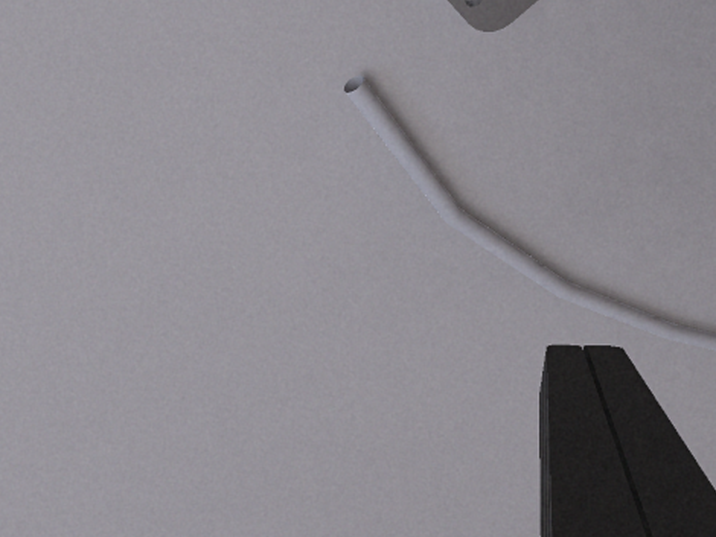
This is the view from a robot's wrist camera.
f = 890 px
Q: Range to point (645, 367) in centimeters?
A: 29.7 cm
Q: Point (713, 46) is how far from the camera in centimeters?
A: 21.7 cm
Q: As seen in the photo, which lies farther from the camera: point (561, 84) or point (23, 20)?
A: point (561, 84)
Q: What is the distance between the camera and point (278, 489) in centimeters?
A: 30.1 cm
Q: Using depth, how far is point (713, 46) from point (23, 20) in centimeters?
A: 16.1 cm
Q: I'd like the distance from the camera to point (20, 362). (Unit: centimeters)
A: 24.1 cm
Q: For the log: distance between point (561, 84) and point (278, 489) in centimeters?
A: 16.6 cm
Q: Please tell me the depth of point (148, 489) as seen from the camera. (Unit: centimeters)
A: 28.8 cm
